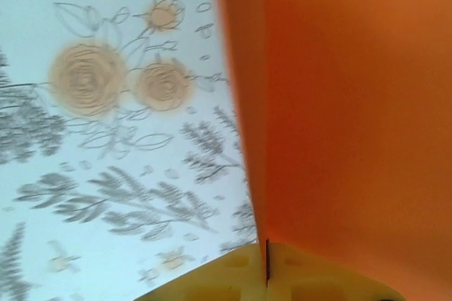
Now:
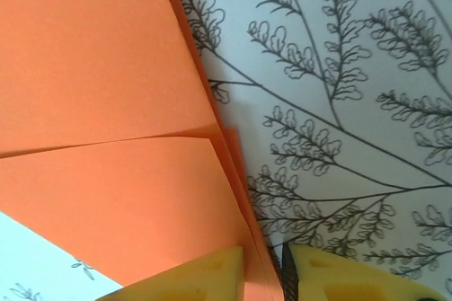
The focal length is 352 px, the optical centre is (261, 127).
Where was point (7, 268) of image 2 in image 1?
[94, 292]
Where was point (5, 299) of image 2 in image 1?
out of view
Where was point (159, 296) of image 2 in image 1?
on the gripper
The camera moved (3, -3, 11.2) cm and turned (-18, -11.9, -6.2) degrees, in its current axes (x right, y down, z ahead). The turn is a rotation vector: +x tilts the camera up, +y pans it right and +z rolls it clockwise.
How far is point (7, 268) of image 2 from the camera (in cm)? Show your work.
In image 1: (94, 292)
Lens distortion: small
With the camera's turn undone = (94, 292) rotated by (18, 11.9, 6.2) degrees = (178, 152)
Disparity in x = 178 − 7 = 171 px
Pixels from centre = 178 − 261 = -83 px
Depth = (focal length × move right − pixels from centre × move ahead) ÷ disparity = (352 × 3 − (-83) × 11.2) ÷ 171 = (1056 − (-929.6)) ÷ 171 = 1985.6 ÷ 171 = 11.6 cm
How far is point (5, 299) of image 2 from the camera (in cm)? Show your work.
In image 1: out of view, so can't triangulate
Estimated depth ≈ 12.2 cm
